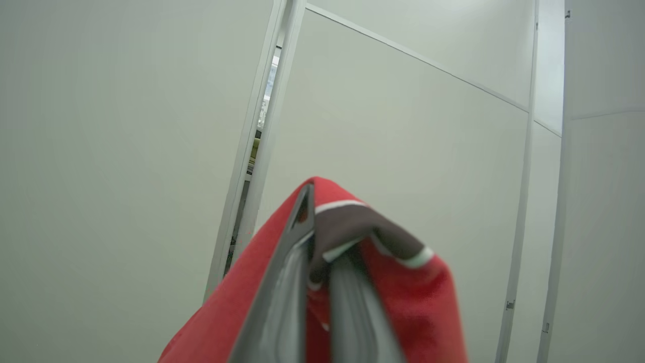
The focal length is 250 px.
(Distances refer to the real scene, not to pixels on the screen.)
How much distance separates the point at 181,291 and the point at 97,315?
15.9 cm

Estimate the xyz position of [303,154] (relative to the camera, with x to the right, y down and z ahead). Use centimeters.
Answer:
(-4.4, -6.6, 63.8)

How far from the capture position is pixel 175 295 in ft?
1.754

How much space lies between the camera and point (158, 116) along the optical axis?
20.41 inches

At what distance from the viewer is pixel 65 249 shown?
45.7 centimetres

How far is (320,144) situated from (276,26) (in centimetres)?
31.2

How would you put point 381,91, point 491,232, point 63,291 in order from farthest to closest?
point 491,232 > point 381,91 > point 63,291

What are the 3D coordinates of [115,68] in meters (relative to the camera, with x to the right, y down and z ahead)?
(-0.416, -0.227, 0.486)

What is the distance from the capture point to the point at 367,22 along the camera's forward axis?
0.689 meters

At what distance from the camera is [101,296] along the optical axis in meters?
0.480

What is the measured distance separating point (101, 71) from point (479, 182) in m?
1.109

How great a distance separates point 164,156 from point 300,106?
13.06 inches

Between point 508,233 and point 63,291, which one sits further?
point 508,233

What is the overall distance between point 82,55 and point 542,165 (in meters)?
1.452

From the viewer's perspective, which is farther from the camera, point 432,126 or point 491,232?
point 491,232

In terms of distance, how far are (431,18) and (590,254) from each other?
0.905m

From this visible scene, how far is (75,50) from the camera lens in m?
0.458

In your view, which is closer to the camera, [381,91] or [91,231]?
[91,231]

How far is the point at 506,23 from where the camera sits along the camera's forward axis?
92.5cm

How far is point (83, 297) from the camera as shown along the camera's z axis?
1.536 ft

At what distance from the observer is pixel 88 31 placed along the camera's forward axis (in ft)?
1.529

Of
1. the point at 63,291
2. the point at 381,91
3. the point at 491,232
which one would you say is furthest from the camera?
the point at 491,232

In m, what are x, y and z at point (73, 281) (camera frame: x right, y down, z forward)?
(-0.484, 0.198, 0.462)
